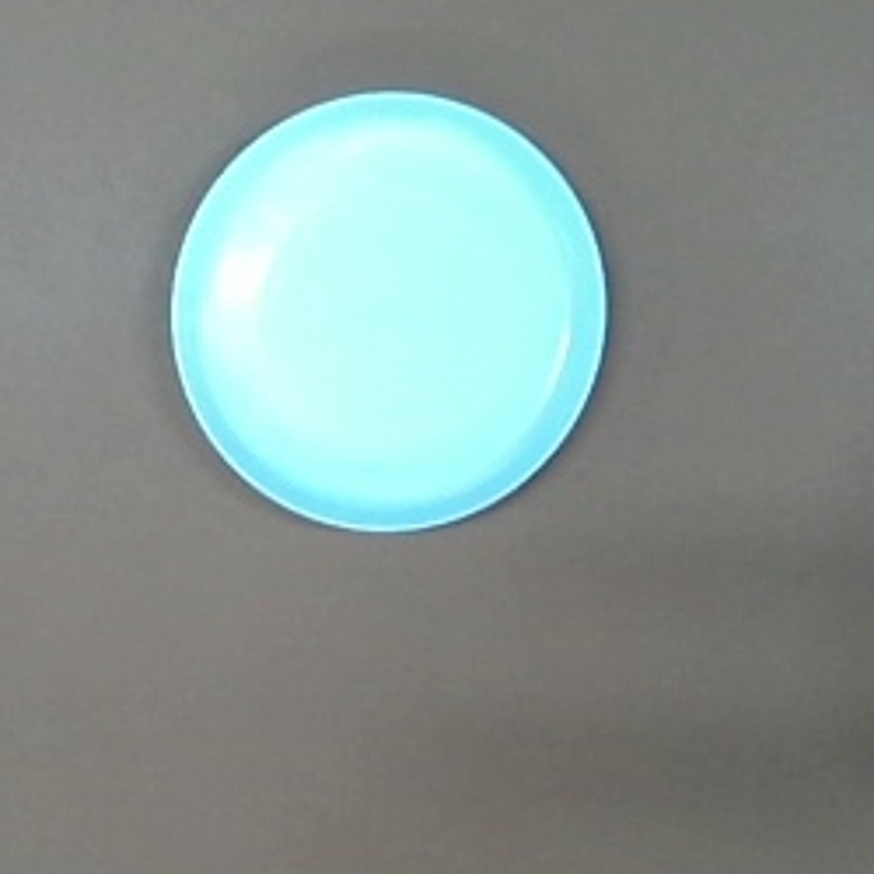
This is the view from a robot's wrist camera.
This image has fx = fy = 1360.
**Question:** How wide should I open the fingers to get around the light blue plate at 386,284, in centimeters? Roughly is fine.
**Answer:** 18 centimeters

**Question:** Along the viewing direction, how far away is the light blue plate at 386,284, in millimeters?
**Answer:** 591 millimeters

